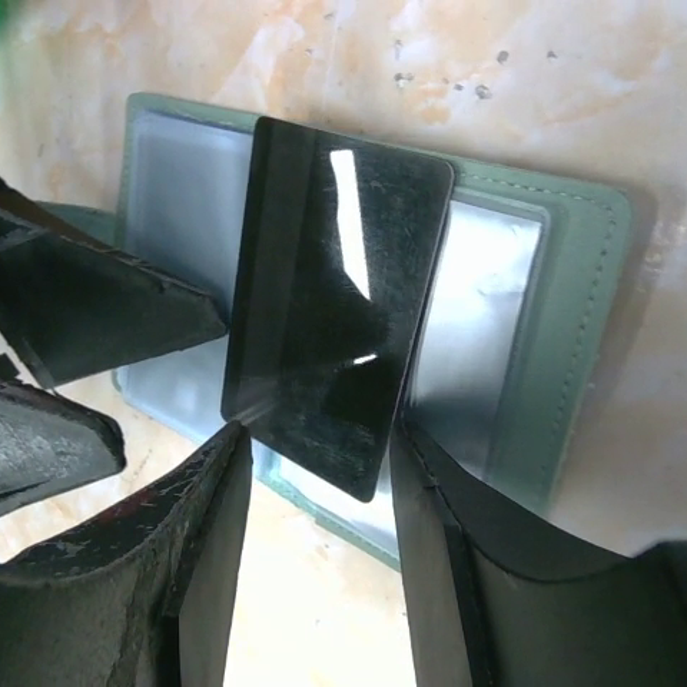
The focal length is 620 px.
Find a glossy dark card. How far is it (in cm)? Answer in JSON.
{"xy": [345, 193], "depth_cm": 14.6}
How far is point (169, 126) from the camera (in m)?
0.18
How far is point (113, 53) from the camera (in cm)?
20.3
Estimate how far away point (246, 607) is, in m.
0.21
